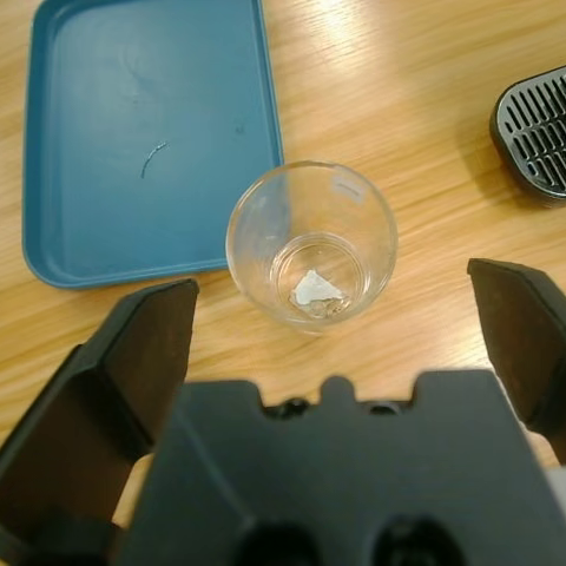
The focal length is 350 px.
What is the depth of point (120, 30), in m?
0.255
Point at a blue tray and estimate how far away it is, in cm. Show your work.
Position in the image: (151, 132)
Opposite edges: (25, 143), (280, 143)
Size in pixels = 280 - 25 = 255 px
Actual size ≈ 17.3 cm
Depth = focal length × actual size / size in pixels = 350 × 17.3 / 255 = 23.7 cm
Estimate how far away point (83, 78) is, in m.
0.249
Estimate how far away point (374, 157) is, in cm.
24.2
